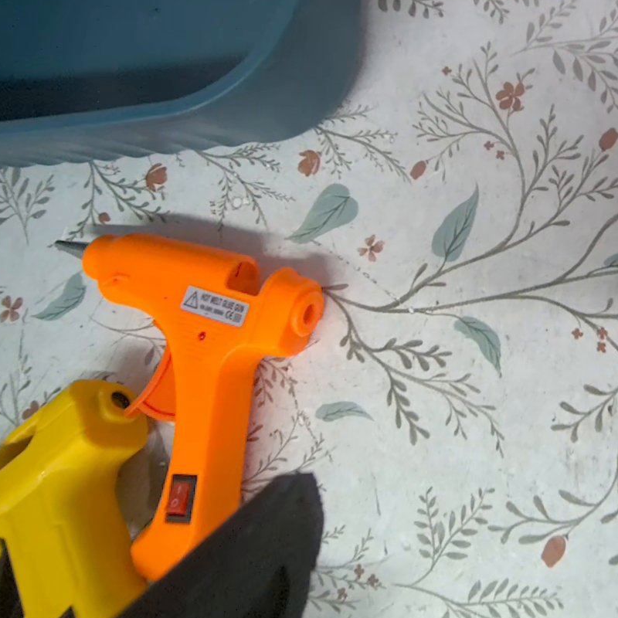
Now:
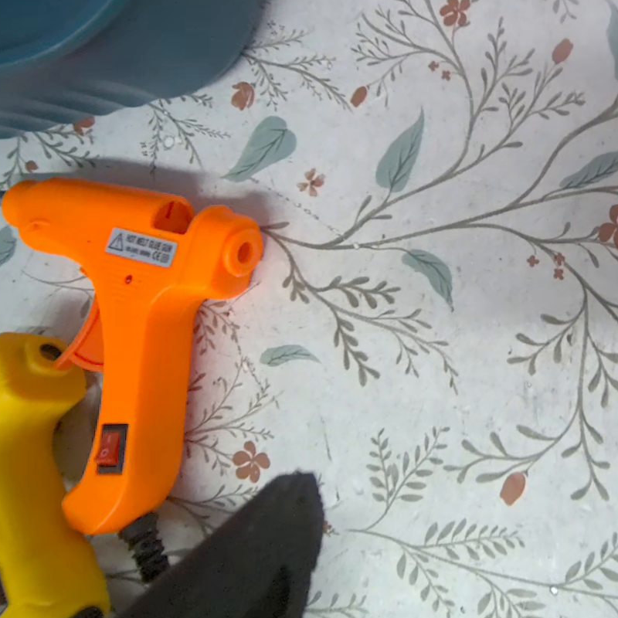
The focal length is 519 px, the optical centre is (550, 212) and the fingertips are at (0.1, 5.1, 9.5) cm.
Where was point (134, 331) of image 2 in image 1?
[205, 385]
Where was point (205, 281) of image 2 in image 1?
[274, 341]
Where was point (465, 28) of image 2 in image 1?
[519, 113]
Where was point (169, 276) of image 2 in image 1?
[241, 334]
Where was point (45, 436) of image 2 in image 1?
[110, 480]
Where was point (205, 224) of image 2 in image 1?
[276, 287]
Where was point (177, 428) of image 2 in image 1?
[236, 477]
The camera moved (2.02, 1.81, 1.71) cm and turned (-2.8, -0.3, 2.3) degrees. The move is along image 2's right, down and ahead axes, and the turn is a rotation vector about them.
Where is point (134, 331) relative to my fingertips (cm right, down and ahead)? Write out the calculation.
In image 1: (205, 385)
Lens distortion: small
Without the rotation = (205, 385) rotated by (2.8, 0.3, -2.3) degrees = (221, 370)
Disparity in x = 221 - 134 = 87 px
Pixels from centre = 221 - 550 = -329 px
Depth = (focal length * move right - pixels from centre * move ahead) / disparity = (519 * 2.02 - (-329) * 1.71) / 87 = (1048.38 - (-562.59)) / 87 = 1610.97 / 87 = 18.5 cm
Right of the camera: about -14.9 cm
Down from the camera: about 4.0 cm
From the fingertips = (right, down, depth) - fingertips = (-14.9, 4.0, 18.5) - (0.1, 5.1, 9.5) = (-15.0, -1.1, 9.0) cm
Between the fingers? no
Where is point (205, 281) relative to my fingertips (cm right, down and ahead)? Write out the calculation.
In image 1: (274, 341)
Lens distortion: small
Without the rotation = (274, 341) rotated by (2.8, 0.3, -2.3) degrees = (285, 325)
Disparity in x = 285 - 205 = 80 px
Pixels from centre = 285 - 550 = -265 px
Depth = (focal length * move right - pixels from centre * move ahead) / disparity = (519 * 2.02 - (-265) * 1.71) / 80 = (1048.38 - (-453.15)) / 80 = 1501.53 / 80 = 18.8 cm
Right of the camera: about -12.5 cm
Down from the camera: about 2.3 cm
From the fingertips = (right, down, depth) - fingertips = (-12.5, 2.3, 18.8) - (0.1, 5.1, 9.5) = (-12.6, -2.8, 9.3) cm
Between the fingers? no
